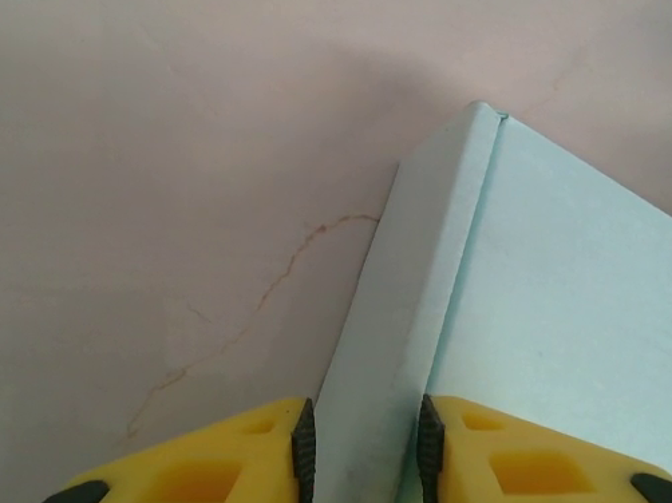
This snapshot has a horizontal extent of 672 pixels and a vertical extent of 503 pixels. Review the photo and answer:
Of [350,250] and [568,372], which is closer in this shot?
[568,372]

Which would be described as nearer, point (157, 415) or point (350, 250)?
point (157, 415)

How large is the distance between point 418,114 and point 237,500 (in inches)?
4.74

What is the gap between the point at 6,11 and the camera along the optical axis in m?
0.113

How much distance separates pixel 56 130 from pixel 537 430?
0.110 m

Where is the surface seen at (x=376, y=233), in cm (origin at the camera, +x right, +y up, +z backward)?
(1.1, 0.5, -13.9)

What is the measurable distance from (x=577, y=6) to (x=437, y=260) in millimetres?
152

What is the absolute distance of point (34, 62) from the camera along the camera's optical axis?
0.114 m

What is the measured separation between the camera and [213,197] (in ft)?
0.412

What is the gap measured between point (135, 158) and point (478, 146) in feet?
0.249

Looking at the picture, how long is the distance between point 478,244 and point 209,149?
0.067 metres

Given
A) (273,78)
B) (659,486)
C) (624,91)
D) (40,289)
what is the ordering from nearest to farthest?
(659,486) → (40,289) → (273,78) → (624,91)

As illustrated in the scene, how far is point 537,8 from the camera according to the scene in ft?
0.597

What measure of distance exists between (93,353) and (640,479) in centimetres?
9.9

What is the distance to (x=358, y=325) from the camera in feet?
0.400

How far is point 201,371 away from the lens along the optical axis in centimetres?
11.9

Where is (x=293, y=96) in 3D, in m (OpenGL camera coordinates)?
(-0.011, 0.041, -0.138)

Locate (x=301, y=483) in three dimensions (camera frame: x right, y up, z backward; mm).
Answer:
(-5, -36, -84)

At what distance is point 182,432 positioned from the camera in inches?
4.55

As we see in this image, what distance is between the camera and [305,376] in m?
0.128

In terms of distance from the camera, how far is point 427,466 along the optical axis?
0.276ft

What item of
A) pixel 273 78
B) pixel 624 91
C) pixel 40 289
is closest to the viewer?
pixel 40 289

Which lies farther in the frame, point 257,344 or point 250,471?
point 257,344
